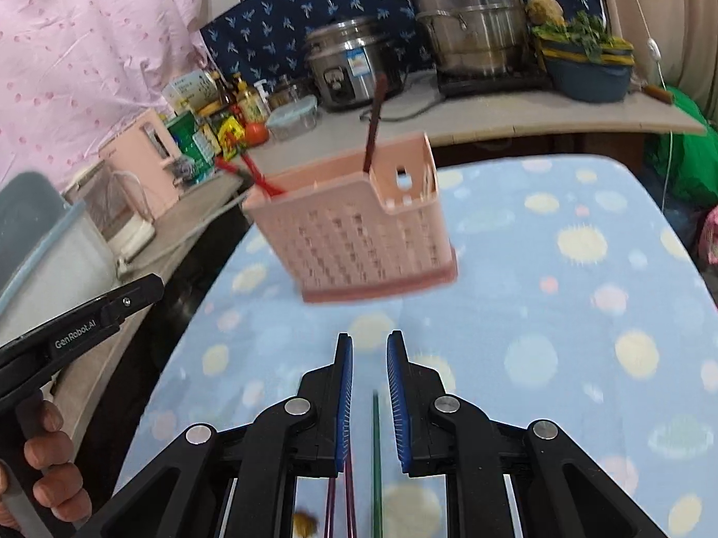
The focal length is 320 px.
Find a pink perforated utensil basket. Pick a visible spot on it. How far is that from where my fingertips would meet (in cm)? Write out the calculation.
Where the fingertips would meet: at (369, 353), depth: about 12.9 cm
Pink perforated utensil basket: at (351, 235), depth: about 29.8 cm
Forward = object depth - fingertip depth = 29.8 - 12.9 = 16.9 cm
Right of the fingertips: about -1.5 cm
Down from the fingertips: about -6.3 cm
Total distance = sqrt(forward^2 + right^2 + down^2) = sqrt(16.9^2 + (-1.5)^2 + (-6.3)^2) = 18.1 cm
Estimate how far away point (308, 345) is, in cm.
33.4
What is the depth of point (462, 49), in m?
0.589
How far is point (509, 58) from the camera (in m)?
0.586
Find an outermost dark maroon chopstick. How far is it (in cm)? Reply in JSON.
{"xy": [331, 483], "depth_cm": 21.6}
